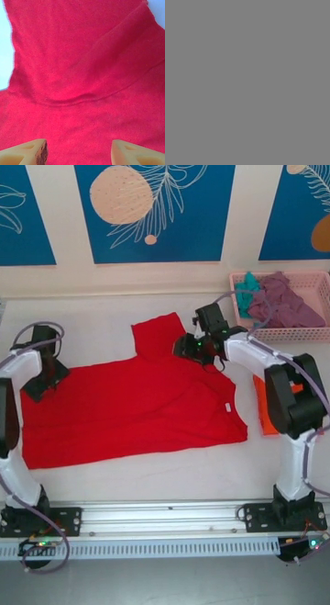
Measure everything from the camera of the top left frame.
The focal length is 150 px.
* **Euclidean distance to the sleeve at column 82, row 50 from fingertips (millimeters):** 106
